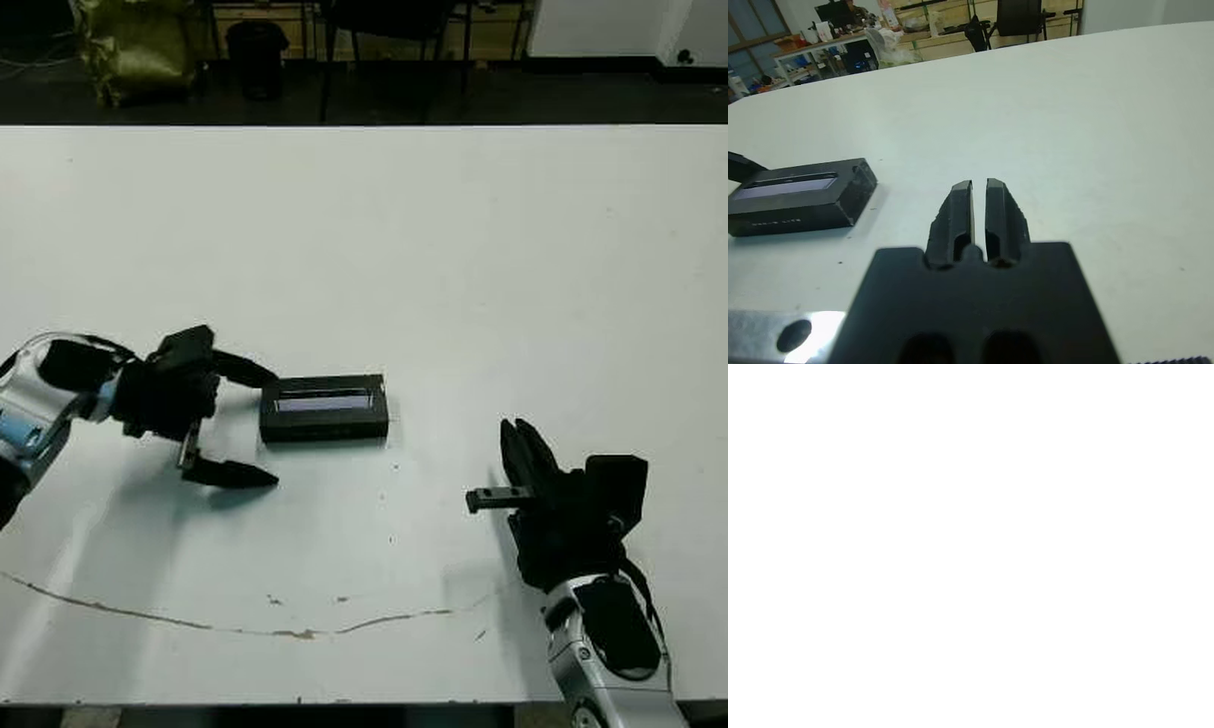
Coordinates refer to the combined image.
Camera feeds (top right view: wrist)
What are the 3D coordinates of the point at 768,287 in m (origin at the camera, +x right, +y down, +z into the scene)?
(-0.130, 0.058, 0.136)

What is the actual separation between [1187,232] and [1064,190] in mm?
70

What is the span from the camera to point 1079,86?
30.3 centimetres

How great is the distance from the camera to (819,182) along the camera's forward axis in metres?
0.177

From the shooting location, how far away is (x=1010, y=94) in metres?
0.321

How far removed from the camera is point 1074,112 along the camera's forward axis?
0.248 metres

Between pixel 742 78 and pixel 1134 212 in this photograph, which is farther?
pixel 742 78

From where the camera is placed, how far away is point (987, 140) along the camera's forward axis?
0.762 ft

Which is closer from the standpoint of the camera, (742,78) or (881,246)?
(881,246)

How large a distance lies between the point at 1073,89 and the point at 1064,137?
0.413 ft

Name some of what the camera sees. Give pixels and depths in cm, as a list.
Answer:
- closed box (800, 195): 16.7 cm

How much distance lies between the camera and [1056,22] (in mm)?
2235

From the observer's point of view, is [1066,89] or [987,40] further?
[987,40]

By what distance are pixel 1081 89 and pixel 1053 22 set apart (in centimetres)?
258.8

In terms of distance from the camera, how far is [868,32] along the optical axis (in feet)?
7.557

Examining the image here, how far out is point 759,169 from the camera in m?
0.209

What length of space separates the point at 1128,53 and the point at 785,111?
672mm

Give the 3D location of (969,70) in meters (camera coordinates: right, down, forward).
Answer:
(-0.018, -0.253, 0.459)
